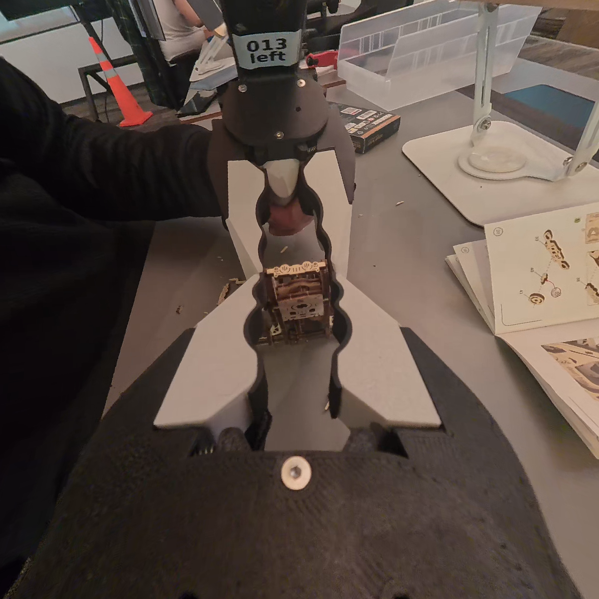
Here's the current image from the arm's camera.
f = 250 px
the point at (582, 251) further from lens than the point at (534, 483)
yes
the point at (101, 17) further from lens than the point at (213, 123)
yes
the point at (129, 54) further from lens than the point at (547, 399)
yes
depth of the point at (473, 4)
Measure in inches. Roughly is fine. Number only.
21
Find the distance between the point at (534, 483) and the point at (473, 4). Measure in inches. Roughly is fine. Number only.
33
